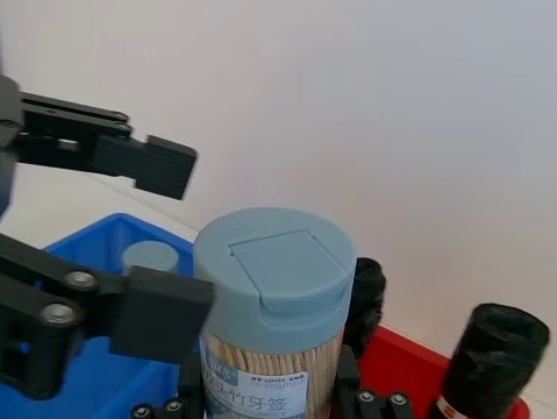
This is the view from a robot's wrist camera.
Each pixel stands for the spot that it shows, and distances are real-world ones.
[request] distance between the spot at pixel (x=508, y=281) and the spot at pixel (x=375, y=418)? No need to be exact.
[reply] around 35 cm
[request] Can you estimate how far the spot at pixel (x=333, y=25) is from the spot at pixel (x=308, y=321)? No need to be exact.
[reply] around 37 cm
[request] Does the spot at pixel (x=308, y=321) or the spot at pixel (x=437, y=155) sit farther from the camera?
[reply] the spot at pixel (x=437, y=155)
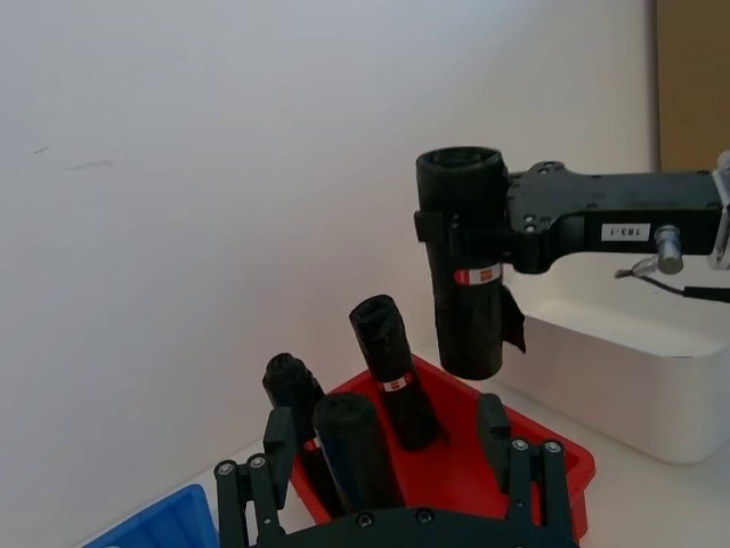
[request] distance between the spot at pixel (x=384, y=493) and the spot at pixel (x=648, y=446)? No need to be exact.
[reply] around 23 cm
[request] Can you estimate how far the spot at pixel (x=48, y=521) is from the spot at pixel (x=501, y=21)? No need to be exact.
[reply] around 79 cm
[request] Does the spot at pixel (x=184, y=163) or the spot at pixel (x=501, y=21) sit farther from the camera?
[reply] the spot at pixel (x=501, y=21)
